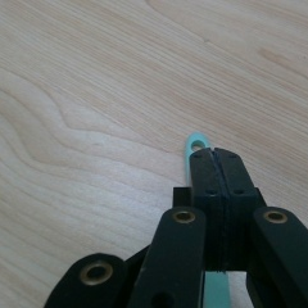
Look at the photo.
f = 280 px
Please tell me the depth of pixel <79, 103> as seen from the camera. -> 169 mm
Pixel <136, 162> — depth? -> 150 mm
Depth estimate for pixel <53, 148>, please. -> 158 mm
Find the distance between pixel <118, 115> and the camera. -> 163 mm
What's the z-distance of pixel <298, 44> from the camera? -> 175 mm
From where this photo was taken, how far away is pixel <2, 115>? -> 169 mm
